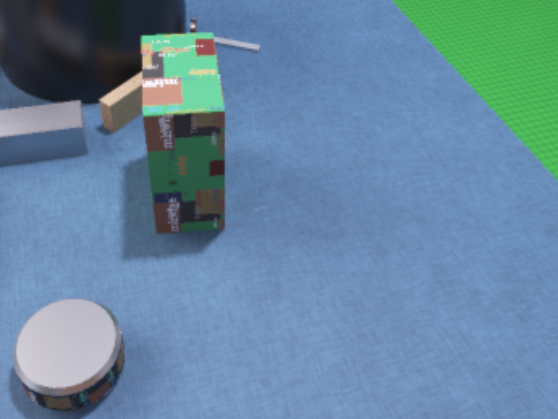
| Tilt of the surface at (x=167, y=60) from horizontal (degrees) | 0 |
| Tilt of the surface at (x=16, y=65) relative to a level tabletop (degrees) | 89 |
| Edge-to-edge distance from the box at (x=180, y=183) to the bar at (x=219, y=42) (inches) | 7.5 |
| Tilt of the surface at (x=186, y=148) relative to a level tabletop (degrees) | 90 |
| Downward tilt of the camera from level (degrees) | 49 |
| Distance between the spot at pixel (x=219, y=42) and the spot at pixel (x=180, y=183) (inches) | 12.8 |
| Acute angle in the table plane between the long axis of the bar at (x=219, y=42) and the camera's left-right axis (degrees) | 14 |
